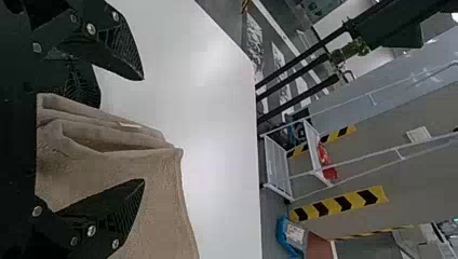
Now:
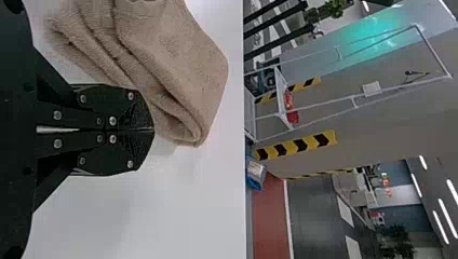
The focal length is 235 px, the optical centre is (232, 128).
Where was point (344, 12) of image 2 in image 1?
[371, 50]
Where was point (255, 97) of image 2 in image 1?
[286, 151]
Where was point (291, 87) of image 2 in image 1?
[324, 138]
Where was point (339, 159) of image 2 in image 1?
[394, 217]
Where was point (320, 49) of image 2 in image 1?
[352, 97]
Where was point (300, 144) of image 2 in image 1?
[344, 202]
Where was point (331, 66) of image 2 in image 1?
[365, 113]
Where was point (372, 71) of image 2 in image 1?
[415, 115]
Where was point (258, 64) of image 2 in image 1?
[287, 116]
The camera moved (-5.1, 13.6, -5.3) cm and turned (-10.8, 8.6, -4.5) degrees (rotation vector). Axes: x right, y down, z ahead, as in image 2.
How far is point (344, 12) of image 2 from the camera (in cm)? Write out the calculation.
Match in image 1: (371, 50)
Lens distortion: small
Without the rotation = (371, 50) rotated by (10.8, -8.6, 4.5) degrees = (343, 16)
Parallax in y = 16 − 12 = 4 px, too small to triangulate
Depth by eye ≈ 938.9 cm
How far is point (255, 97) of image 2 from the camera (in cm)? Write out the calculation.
Match in image 1: (286, 151)
Lens distortion: small
Without the rotation = (286, 151) rotated by (10.8, -8.6, 4.5) degrees = (250, 109)
Parallax in y = 109 − 97 = 12 px
Pixels from centre = 109 − 128 = -19 px
Depth = (focal length × move down − pixels from centre × move ahead) ÷ parallax = (235 × 13.6 − (-19) × (-5.3)) ÷ 12 = (3196 − 100.7) ÷ 12 = 3095.3 ÷ 12 = 257.9 cm
